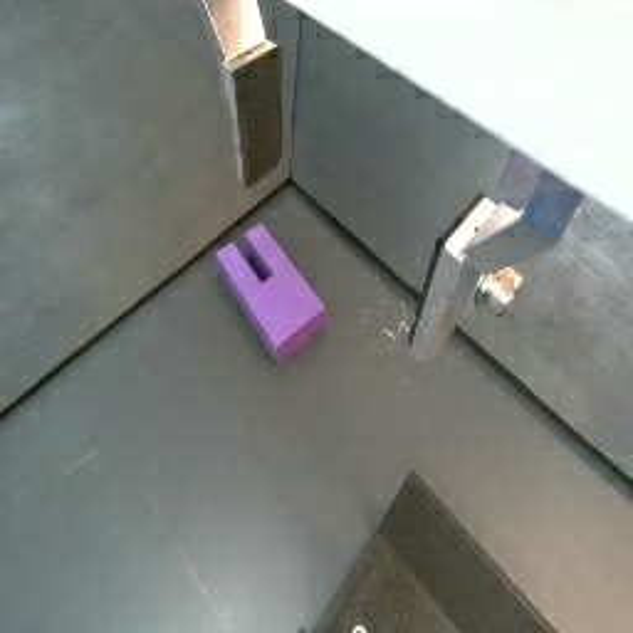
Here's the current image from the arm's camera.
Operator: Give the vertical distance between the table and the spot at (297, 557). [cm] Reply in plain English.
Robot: It's 0.0 cm up.
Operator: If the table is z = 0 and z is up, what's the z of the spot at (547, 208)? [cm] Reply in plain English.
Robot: Its height is 22.2 cm.
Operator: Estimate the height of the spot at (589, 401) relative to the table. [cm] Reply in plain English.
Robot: Its height is 2.3 cm.
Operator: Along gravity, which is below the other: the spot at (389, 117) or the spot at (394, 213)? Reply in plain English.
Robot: The spot at (394, 213) is lower.
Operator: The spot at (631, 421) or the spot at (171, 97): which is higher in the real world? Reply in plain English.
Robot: It's the spot at (171, 97).
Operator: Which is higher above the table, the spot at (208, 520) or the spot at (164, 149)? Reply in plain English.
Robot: It's the spot at (164, 149).
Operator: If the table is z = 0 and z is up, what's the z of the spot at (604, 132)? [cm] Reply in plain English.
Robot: Its height is 24.5 cm.
